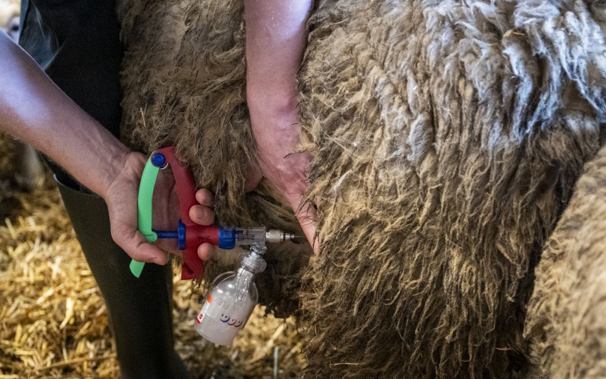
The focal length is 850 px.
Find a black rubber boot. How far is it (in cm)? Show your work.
Pixel: (126, 293)
Endpoints: (57, 180), (169, 377)
Apparent span = sqrt((169 - 57)^2 + (377 - 180)^2) = 227 px
Physical span ≈ 27.1 cm
Depth = focal length * physical span / apparent span = 850 * 27.1 / 227 = 101.5 cm
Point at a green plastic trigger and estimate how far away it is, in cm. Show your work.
Pixel: (145, 209)
Endpoints: (138, 276), (150, 155)
Apparent span = sqrt((150 - 138)^2 + (276 - 155)^2) = 122 px
Physical span ≈ 12.1 cm
Depth = focal length * physical span / apparent span = 850 * 12.1 / 122 = 84.3 cm
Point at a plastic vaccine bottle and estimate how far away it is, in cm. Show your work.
Pixel: (231, 300)
Endpoints: (209, 340), (264, 244)
Apparent span = sqrt((264 - 209)^2 + (340 - 244)^2) = 111 px
Physical span ≈ 10.9 cm
Depth = focal length * physical span / apparent span = 850 * 10.9 / 111 = 83.5 cm
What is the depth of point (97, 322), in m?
1.232
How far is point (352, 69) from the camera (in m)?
0.744
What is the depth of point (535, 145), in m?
0.684
